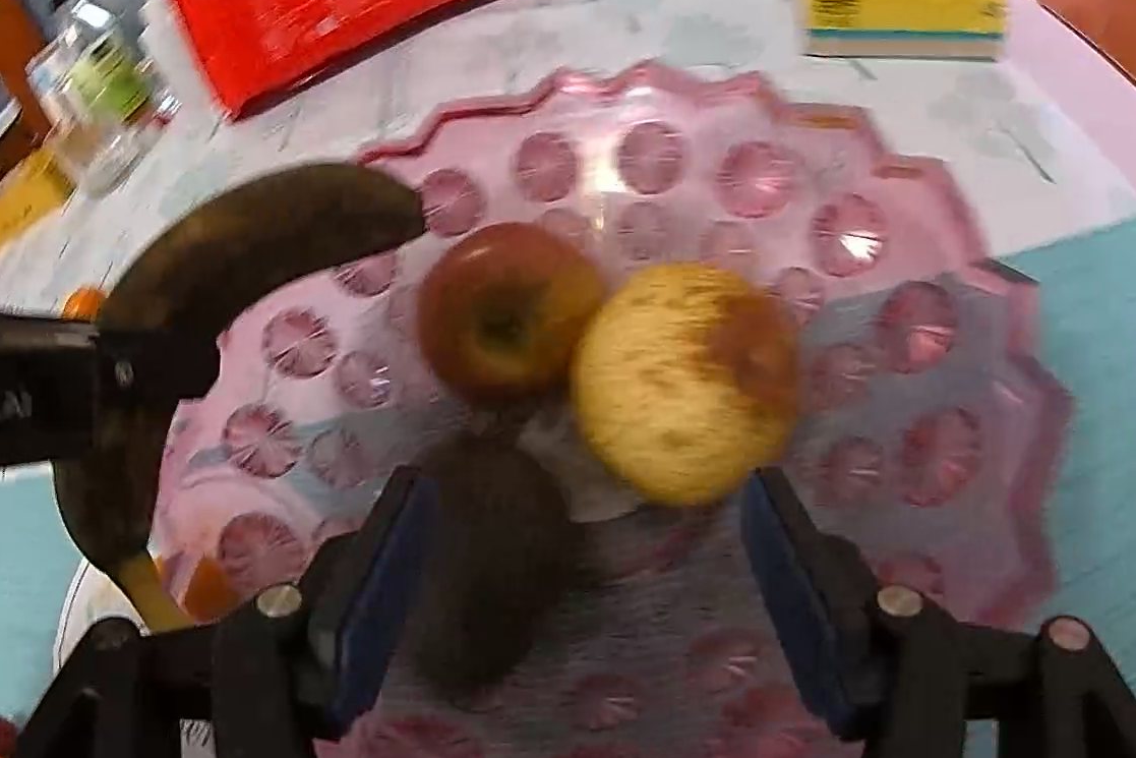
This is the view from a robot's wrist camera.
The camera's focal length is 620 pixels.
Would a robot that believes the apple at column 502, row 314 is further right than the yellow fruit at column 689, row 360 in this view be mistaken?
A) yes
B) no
A
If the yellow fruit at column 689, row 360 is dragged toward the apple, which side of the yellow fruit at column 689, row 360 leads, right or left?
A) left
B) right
A
